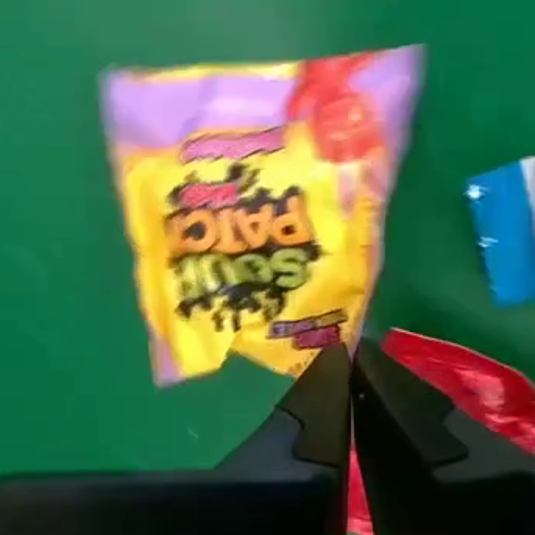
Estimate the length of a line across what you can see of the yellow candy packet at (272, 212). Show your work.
True size ≈ 7.1 cm
Edge pixels: (261, 66), (285, 373)
Size in pixels = √((285 - 261)² + (373 - 66)²) = 308 px
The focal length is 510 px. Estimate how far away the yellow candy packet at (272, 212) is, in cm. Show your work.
Depth = focal length · true size / size in pixels = 510 · 7.1 / 308 = 11.8 cm
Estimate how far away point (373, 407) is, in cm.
8.2
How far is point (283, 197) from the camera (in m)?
0.11
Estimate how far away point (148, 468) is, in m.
0.17
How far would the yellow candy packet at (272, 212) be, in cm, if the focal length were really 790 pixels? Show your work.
Depth = focal length · true size / size in pixels = 790 · 7.1 / 308 = 18.2 cm
